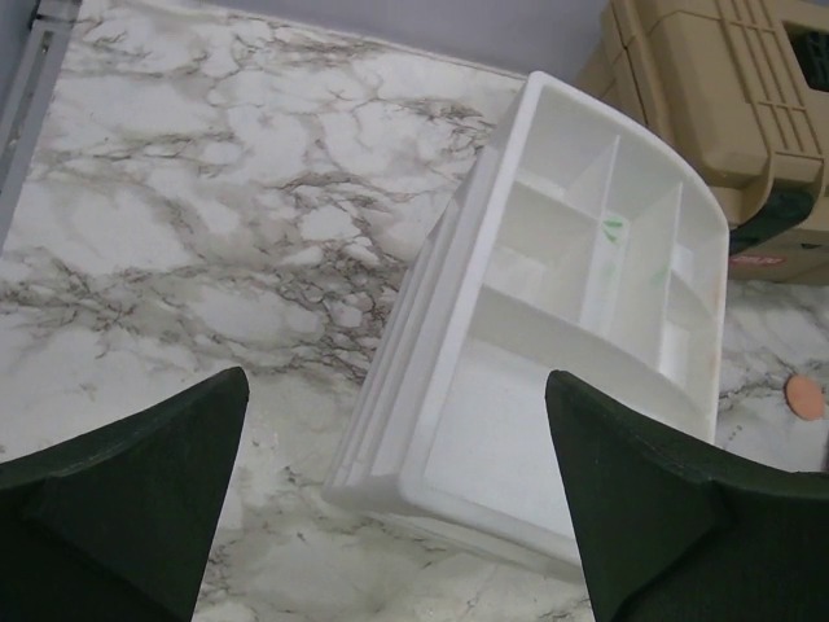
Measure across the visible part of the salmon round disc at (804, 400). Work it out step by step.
Actual span ~ 5.2 cm
Edges: (804, 376), (804, 419)
Span in the image = 419 - 376 = 43 px
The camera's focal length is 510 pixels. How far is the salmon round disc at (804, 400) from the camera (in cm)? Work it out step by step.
Distance = focal length * actual span / span in the image = 510 * 5.2 / 43 = 61.7 cm
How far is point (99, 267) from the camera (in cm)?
43.1
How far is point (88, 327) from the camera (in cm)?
41.4
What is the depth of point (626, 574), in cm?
9.4
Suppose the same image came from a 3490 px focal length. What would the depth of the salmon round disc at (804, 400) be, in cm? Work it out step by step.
Distance = focal length * actual span / span in the image = 3490 * 5.2 / 43 = 422.0 cm
